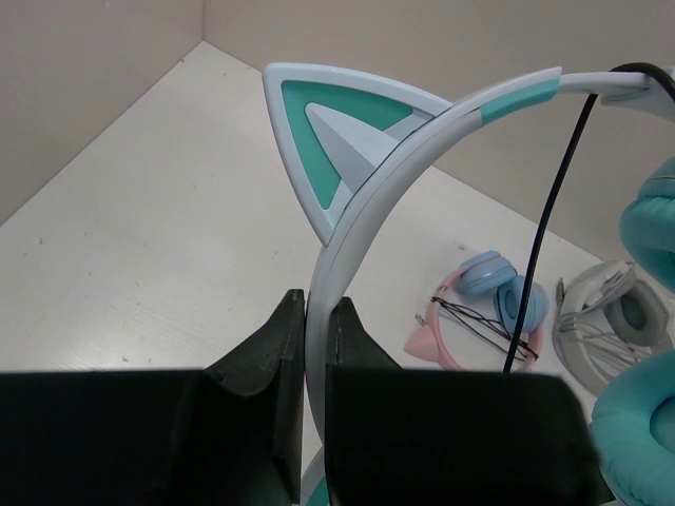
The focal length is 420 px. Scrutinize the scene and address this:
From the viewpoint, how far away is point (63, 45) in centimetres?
45.4

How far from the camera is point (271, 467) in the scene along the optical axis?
0.210 feet

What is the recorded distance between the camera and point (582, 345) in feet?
2.038

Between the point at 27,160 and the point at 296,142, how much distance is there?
0.515 meters

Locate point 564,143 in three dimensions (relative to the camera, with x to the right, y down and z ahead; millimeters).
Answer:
(358, -178, 647)

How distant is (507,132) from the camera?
669 mm

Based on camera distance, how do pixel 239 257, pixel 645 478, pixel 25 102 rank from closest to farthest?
pixel 645 478, pixel 25 102, pixel 239 257

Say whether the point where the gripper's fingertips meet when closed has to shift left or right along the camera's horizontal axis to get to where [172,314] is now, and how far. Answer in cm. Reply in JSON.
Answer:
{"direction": "left", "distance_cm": 19.8}

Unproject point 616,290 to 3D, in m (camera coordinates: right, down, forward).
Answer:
(0.443, 0.053, 0.651)

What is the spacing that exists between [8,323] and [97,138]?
0.279 metres

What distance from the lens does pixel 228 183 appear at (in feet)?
2.037

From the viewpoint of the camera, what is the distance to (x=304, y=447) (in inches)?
3.73

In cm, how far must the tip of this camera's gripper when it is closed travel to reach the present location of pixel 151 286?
43.3

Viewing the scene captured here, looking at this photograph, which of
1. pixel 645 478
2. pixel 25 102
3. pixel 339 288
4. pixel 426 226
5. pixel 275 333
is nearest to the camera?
pixel 275 333

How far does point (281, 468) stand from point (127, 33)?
2.102ft

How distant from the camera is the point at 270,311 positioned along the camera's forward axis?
0.552 meters

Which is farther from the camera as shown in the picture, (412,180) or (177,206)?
(177,206)

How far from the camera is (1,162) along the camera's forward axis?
0.447 metres

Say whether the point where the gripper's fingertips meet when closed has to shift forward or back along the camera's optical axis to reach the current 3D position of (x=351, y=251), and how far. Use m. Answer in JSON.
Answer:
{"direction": "back", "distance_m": 0.030}

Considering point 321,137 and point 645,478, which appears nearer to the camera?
point 321,137

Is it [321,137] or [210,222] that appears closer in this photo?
[321,137]

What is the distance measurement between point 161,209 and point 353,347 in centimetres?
54.4

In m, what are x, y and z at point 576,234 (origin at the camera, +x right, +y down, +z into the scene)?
(0.452, -0.042, 0.777)

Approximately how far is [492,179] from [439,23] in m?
0.294

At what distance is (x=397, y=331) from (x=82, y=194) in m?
0.466

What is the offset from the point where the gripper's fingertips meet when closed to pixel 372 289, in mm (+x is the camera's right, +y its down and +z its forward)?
(58, 32, 466)

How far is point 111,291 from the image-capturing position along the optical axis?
19.69 inches
